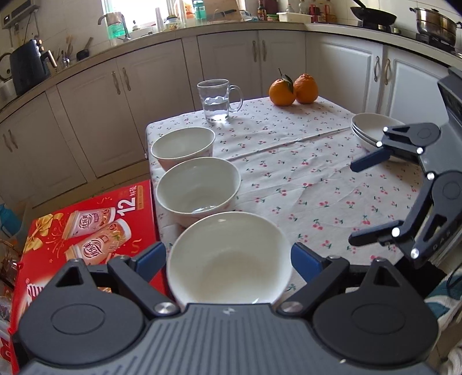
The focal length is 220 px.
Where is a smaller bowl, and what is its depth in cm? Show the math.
Location: (186, 143)
Edges: (153, 156), (215, 136)
Span in the image = √((215 − 153)² + (156 − 136)²) = 65 px
Physical span ≈ 10.8 cm
Distance from the camera = focal length × physical span ÷ span in the image = 220 × 10.8 ÷ 65 = 36.6 cm
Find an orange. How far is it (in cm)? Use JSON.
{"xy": [305, 87], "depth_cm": 53.8}
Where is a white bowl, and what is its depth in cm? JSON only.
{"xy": [199, 188], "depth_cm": 30.5}
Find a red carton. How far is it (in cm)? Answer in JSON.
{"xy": [111, 224], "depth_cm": 32.7}
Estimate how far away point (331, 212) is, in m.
0.269
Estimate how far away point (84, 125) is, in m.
0.980
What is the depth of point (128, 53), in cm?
84.8
